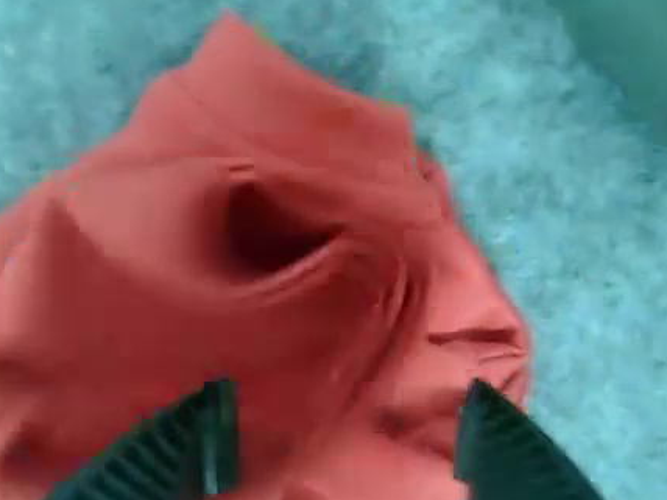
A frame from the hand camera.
[request] Need the closer of pixel [446, 292] and pixel [653, 324] to the camera.
[reply] pixel [446, 292]
[request] distance camera pixel [24, 416]
No need to be exact.
[reply] 161 mm
[request] In three-dimensional space, how far apart are the red shirt @ [247, 268] and pixel [331, 67]? No need to be exact.
[reply] 55 mm
[request] Checking: how far is the red shirt @ [247, 268] from my camera right now? No need to be exact.
[reply] 146 mm
[request] How much is the distance from pixel [653, 324] to pixel [446, 292]? No need to be exact.
[reply] 63 mm
